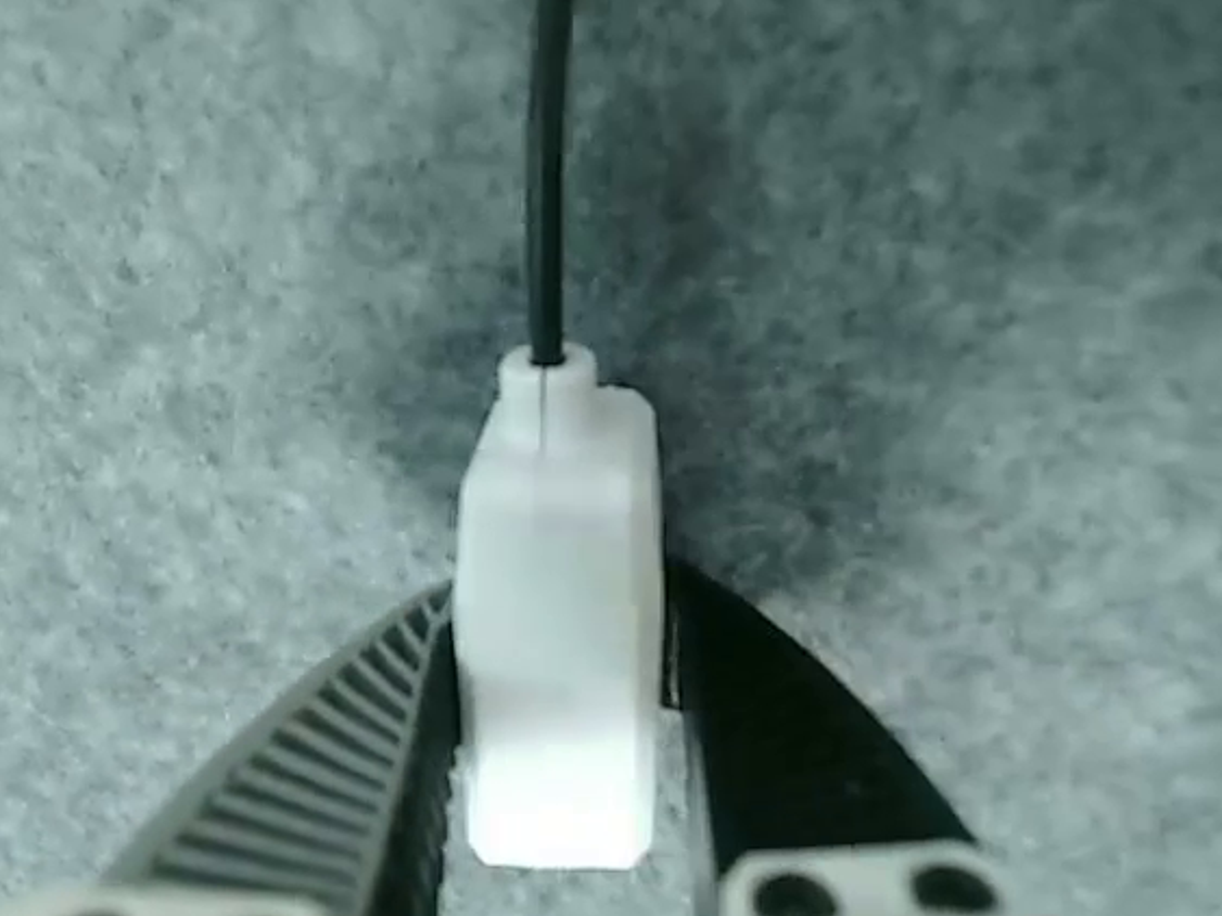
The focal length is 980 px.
Is the white connector at (558,517)'s width under 2 inches? Yes or no? Answer: Yes
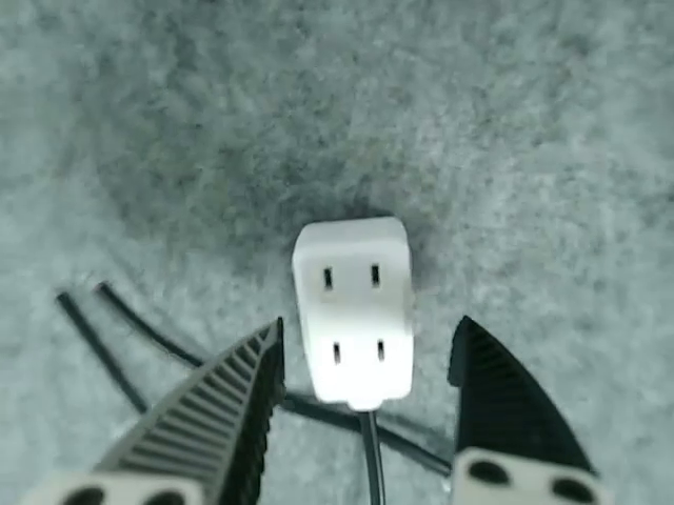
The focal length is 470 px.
Is the white outlet socket at (353,309)'s width under 0.6 inches? Yes or no? Answer: No
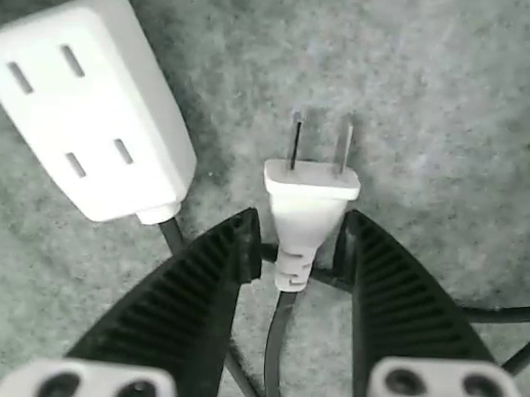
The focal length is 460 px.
Is the white socket at (87,105)'s width under 0.5 inches? Yes or no? Answer: No
